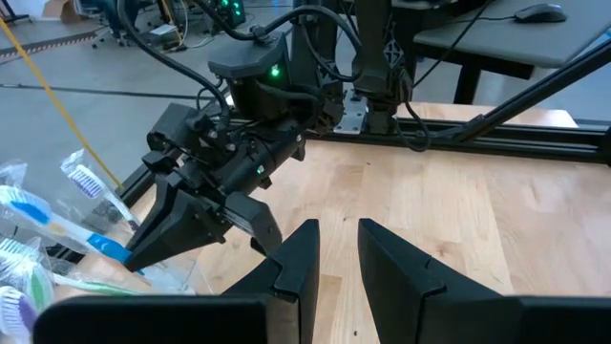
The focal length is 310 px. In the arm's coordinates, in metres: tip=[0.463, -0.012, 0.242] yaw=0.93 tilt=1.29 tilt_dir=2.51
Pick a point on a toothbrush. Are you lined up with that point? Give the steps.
Toothbrush: at (20, 200)
Spot straight below the gripper: below the picture
Error right in the picture ≈ -0.183 m
Error up in the picture ≈ 0.061 m
Picture right, in the arm's axes = (cos(yaw), sin(yaw)) = (cos(0.93), sin(0.93)) = (0.598, 0.802)
Picture up, in the arm's axes = (-sin(yaw), cos(yaw)) = (-0.802, 0.598)
Move = error right × picture right + error up × picture up = -0.183 × (0.598, 0.802) + 0.061 × (-0.802, 0.598) = (-0.158, -0.110) m
Goal = tip + move = (0.463, -0.012) + (-0.158, -0.110) = (0.305, -0.122) m
Length of the move = √((-0.158)² + (-0.110)²) = 0.193 m
Lined up (within 0.02 m)? 0.193 ≥ 0.02, so no
